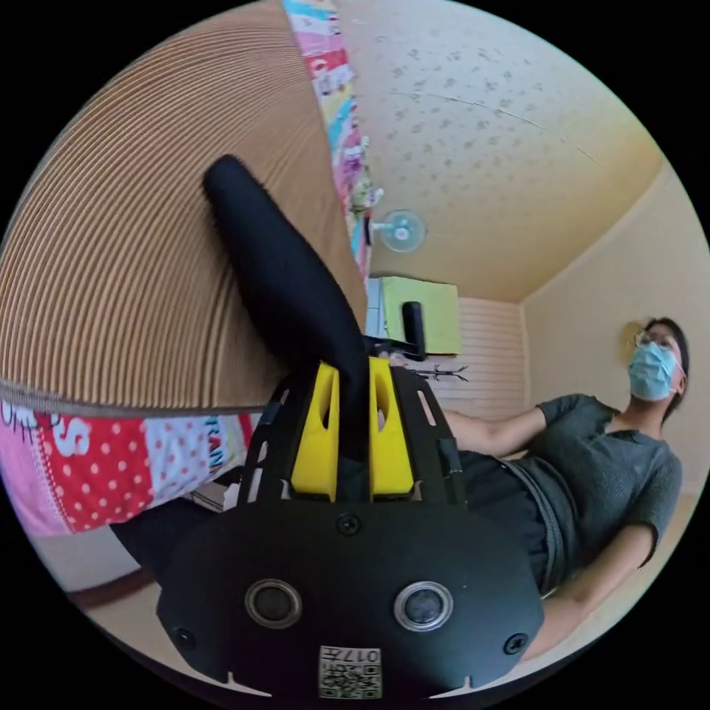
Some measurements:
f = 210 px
Query: What depth does the camera see the surface at (x=449, y=379) at?
Result: 2.55 m.
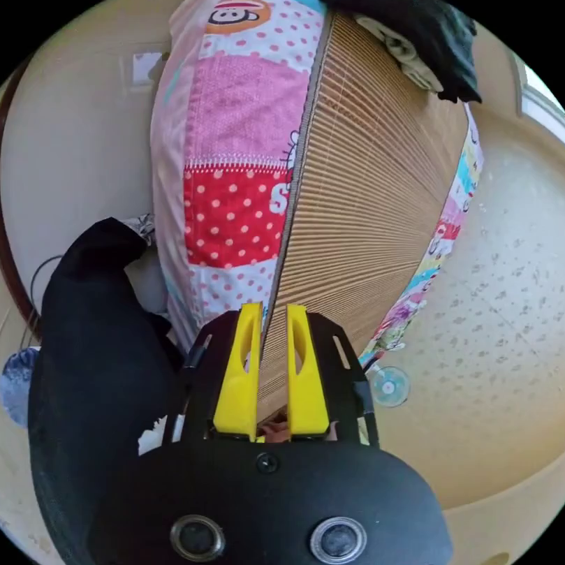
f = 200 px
Query: What depth does the camera see the bamboo mat @ (x=372, y=191) at?
Result: 0.33 m.
